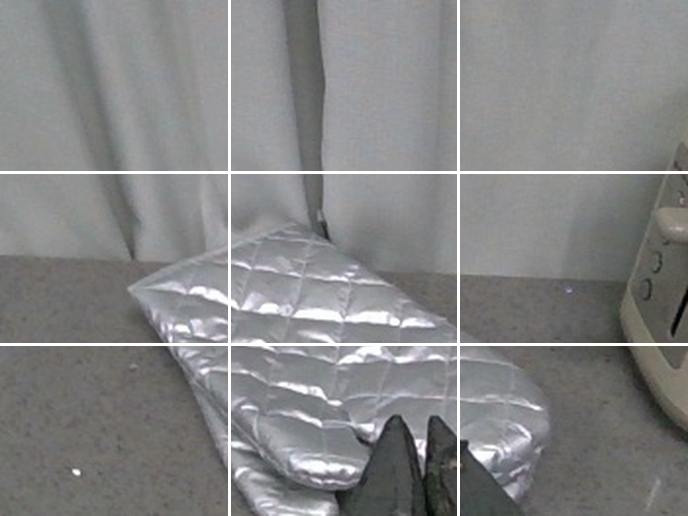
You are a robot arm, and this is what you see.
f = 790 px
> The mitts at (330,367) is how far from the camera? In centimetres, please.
48.5
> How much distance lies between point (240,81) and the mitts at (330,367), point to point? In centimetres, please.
20.5
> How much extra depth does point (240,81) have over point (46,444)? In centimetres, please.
8.0
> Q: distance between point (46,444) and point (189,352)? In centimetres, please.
10.1
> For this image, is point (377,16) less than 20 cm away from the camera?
No.
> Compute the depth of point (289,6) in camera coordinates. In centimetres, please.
52.9
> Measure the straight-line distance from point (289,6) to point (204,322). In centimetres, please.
21.7
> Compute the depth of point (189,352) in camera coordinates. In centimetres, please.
48.6
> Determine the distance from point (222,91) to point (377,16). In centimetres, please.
11.8
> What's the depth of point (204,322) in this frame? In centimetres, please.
50.9
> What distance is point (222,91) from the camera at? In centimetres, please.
54.2
